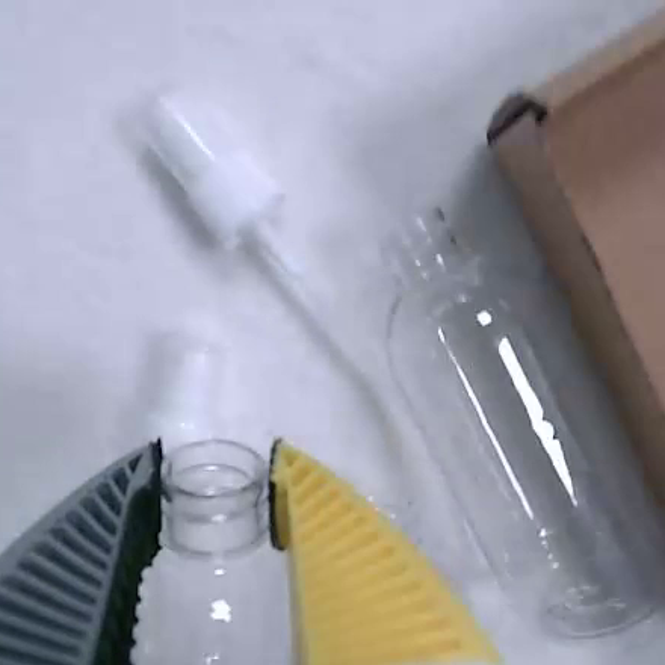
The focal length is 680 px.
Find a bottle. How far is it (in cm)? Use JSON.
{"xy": [485, 377], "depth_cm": 20.1}
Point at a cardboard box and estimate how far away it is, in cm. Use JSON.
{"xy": [606, 151], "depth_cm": 18.4}
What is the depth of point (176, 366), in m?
0.214
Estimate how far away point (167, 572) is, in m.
0.228
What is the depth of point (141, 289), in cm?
21.3
